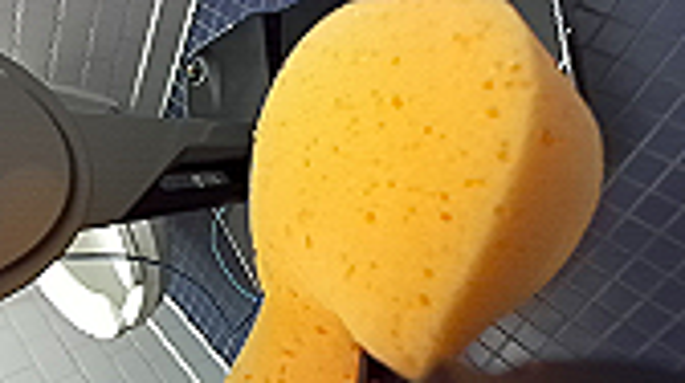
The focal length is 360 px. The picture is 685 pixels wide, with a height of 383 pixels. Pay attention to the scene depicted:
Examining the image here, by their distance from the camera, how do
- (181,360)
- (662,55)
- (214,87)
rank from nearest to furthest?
(662,55) < (214,87) < (181,360)

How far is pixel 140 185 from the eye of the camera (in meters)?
0.259

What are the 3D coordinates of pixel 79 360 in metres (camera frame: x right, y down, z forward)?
(-0.749, 0.491, 1.044)

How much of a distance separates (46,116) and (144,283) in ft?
1.858

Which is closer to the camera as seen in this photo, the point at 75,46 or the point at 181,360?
the point at 75,46

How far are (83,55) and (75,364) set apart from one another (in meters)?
0.883

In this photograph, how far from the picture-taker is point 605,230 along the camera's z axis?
0.614 meters

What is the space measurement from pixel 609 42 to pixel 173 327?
4.633 ft

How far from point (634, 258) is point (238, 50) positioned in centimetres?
78.5

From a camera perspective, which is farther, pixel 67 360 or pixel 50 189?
pixel 67 360

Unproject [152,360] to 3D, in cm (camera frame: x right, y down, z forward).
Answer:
(-57.2, 52.8, 112.6)

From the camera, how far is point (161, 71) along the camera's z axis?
1.156 m

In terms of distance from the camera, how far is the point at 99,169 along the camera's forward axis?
9.36 inches

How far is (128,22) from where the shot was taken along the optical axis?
3.274ft

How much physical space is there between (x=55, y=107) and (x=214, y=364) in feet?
3.927

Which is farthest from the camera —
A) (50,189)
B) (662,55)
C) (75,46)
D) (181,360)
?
(181,360)

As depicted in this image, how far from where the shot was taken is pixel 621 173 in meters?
0.590

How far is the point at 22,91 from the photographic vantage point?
186 millimetres

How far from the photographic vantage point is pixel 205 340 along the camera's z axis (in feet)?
4.118

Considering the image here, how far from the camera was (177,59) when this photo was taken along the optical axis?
1.175 m

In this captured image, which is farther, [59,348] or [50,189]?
[59,348]

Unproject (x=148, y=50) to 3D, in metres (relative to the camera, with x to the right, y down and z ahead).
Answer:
(-0.564, -0.442, 1.087)

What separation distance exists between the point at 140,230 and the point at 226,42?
397 mm
